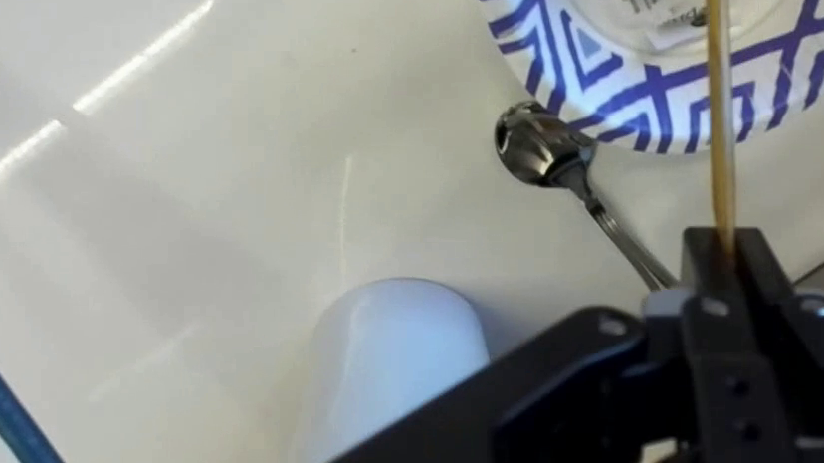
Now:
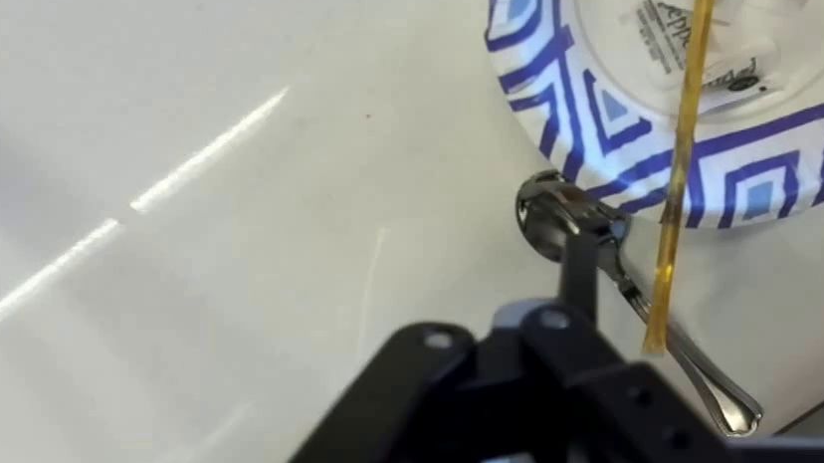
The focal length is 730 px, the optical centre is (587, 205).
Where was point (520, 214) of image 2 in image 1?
[501, 143]
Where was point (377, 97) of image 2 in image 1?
[366, 36]
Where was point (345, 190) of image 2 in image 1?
[337, 125]
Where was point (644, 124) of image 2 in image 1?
[616, 59]
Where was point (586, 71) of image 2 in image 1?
[563, 11]
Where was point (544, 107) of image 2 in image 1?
[530, 49]
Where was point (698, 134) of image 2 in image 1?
[664, 68]
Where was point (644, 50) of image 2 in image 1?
out of view
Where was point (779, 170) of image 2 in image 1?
[737, 100]
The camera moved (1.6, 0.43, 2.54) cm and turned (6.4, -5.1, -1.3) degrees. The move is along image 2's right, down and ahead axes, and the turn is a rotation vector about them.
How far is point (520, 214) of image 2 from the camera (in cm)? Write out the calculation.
Same point in image 1: (501, 143)
Lens distortion: small
Corrected for the turn = (501, 143) rotated by (-6.4, 5.1, 1.3) degrees = (567, 224)
Shift in x = 567 - 520 = 47 px
Pixels from centre = 567 - 587 = -20 px
Depth = (focal length * move right - pixels from centre * move ahead) / shift = (730 * 1.6 - (-20) * 2.54) / 47 = (1168 - (-50.8)) / 47 = 1218.8 / 47 = 25.9 cm
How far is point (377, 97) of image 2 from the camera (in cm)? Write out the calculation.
Same point in image 1: (366, 36)
Lens distortion: small
Corrected for the turn = (366, 36) rotated by (-6.4, 5.1, 1.3) degrees = (442, 119)
Shift in x = 442 - 377 = 65 px
Pixels from centre = 442 - 587 = -145 px
Depth = (focal length * move right - pixels from centre * move ahead) / shift = (730 * 1.6 - (-145) * 2.54) / 65 = (1168 - (-368.3)) / 65 = 1536.3 / 65 = 23.6 cm
